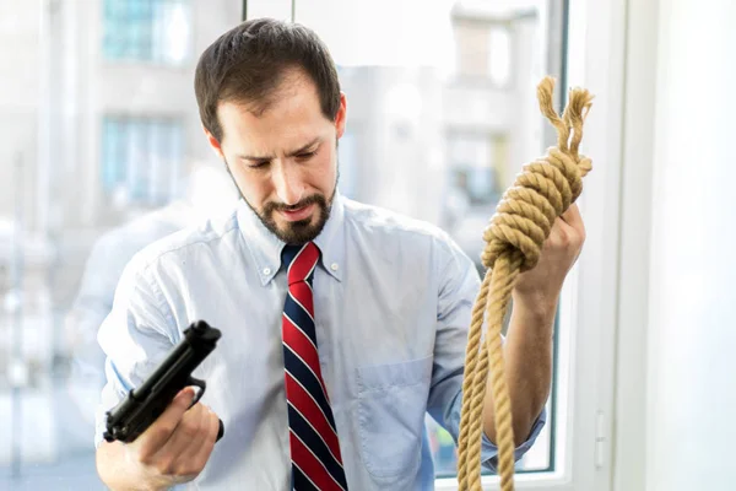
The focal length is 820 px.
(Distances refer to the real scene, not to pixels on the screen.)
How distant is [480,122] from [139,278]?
668 mm

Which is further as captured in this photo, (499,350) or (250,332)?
(250,332)

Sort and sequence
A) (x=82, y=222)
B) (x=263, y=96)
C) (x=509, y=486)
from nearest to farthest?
(x=509, y=486), (x=263, y=96), (x=82, y=222)

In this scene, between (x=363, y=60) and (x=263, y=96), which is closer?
(x=263, y=96)

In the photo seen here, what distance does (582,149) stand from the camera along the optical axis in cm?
146

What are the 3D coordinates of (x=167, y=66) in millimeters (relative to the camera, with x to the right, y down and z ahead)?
(-323, -288, 1320)

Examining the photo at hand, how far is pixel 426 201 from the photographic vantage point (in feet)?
4.84

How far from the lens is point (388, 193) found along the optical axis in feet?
4.76

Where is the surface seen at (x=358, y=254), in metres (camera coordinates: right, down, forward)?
(-0.01, 0.01, 1.23)

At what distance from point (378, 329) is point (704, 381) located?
0.54m

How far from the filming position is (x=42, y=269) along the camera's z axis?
4.21ft

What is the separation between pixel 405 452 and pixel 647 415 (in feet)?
1.81

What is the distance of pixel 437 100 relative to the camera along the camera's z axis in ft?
4.80

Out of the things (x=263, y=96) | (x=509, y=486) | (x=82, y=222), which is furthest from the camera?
(x=82, y=222)

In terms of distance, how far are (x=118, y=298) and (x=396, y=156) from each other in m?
0.54

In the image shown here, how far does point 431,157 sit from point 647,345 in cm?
51

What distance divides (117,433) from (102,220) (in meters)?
0.59

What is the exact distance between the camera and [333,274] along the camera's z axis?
3.92 ft

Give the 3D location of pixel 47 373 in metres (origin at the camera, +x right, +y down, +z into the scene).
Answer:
(-0.50, 0.20, 1.29)

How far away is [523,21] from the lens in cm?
150

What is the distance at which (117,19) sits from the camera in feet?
4.20

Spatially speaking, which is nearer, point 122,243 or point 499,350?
point 499,350

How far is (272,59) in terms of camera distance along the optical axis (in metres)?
1.07
